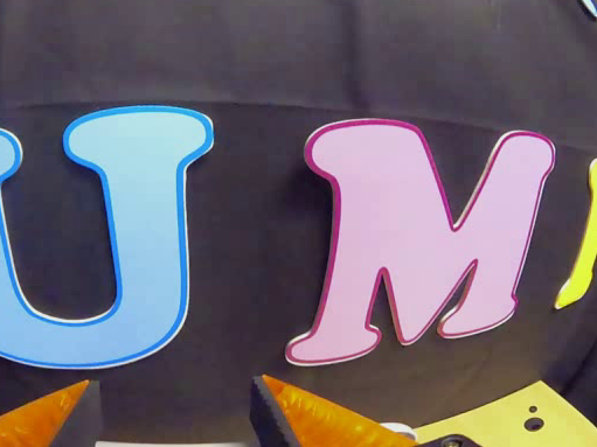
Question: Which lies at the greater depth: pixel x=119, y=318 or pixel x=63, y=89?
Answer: Pixel x=119, y=318

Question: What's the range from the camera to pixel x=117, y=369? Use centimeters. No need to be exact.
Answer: 35 centimeters

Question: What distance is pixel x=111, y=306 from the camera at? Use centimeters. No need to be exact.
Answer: 32 centimeters

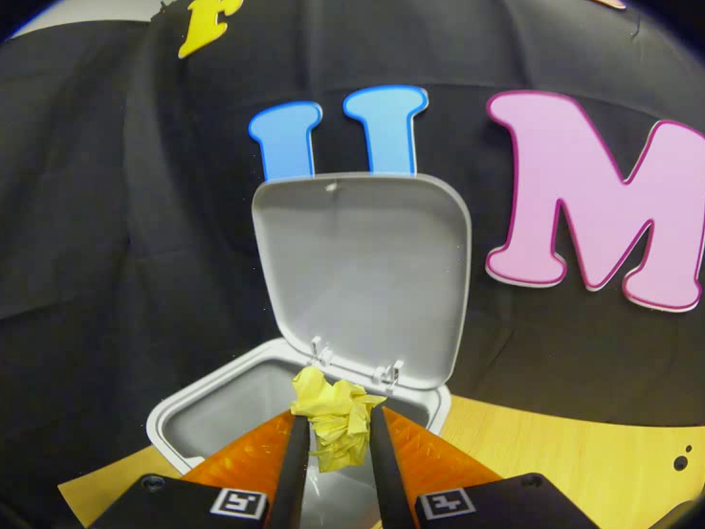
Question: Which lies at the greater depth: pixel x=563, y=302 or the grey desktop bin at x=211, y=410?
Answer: Pixel x=563, y=302

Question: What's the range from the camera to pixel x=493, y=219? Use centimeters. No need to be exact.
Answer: 40 centimeters

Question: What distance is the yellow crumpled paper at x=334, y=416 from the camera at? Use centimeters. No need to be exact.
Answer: 13 centimeters

